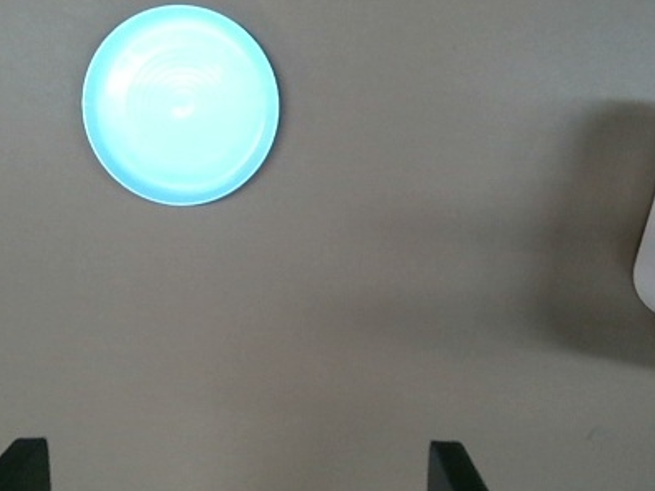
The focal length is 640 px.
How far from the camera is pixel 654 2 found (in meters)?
0.626

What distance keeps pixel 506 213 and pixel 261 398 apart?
0.313 meters

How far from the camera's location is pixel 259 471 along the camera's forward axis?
0.684 meters

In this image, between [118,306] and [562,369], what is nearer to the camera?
[118,306]

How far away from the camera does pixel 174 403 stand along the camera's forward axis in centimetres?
66.3

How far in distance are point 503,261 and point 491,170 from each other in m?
0.093

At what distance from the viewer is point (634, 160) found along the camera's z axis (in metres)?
0.652

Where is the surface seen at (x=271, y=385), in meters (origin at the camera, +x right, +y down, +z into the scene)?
(-0.059, 0.145, 0.667)

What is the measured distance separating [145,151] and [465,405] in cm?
41.8

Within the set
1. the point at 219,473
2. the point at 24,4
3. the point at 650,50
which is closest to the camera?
the point at 24,4

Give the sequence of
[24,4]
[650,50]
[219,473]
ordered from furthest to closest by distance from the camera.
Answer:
[219,473]
[650,50]
[24,4]

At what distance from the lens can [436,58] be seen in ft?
2.032

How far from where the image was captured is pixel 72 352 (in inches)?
25.39

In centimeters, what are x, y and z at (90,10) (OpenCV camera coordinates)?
(-22.4, -22.2, 58.6)

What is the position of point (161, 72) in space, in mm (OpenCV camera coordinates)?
(-157, -163, 592)

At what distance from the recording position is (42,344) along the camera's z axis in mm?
641

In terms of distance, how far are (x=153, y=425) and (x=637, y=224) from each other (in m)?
0.535

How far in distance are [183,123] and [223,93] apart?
0.156 feet

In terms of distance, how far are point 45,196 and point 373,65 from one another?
1.132 feet

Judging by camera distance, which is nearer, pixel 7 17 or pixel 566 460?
pixel 7 17

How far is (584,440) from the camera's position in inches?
27.71

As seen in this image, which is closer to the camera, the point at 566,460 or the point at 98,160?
the point at 98,160

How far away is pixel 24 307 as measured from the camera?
63.3cm
